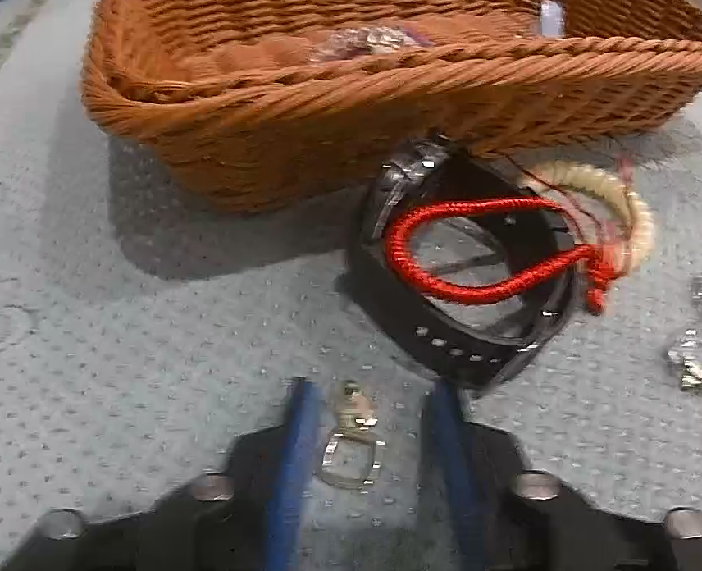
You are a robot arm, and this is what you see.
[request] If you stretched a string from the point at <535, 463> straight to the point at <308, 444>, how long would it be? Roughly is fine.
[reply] ~6 centimeters
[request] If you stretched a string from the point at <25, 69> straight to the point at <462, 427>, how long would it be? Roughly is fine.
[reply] ~38 centimeters
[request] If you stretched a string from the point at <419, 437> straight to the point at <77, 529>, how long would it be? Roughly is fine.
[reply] ~8 centimeters
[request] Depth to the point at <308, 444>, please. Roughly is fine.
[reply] ~11 centimeters
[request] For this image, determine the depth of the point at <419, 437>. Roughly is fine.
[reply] ~12 centimeters
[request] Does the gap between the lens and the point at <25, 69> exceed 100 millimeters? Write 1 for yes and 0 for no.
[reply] 1
